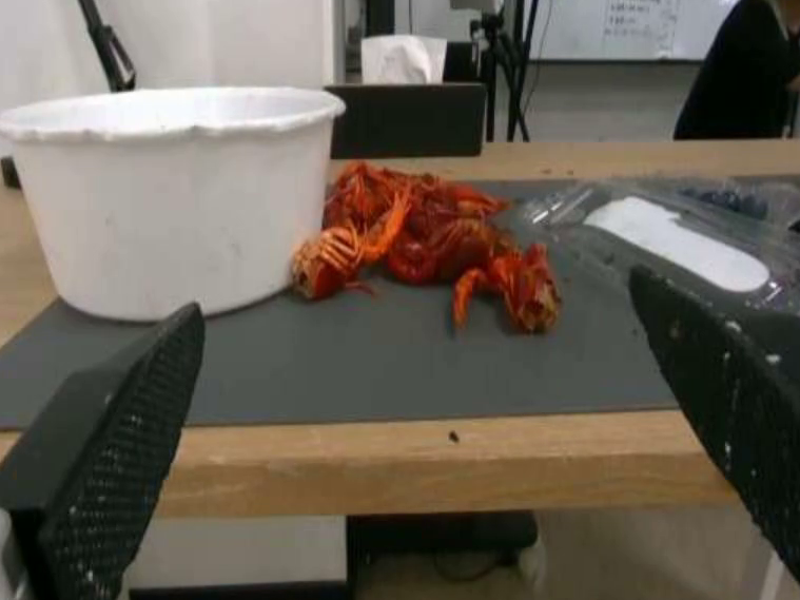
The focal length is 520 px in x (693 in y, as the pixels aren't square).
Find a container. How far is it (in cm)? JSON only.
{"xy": [172, 197], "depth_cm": 28.1}
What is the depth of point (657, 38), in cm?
267.2
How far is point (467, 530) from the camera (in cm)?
118.1
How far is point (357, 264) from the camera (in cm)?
34.8
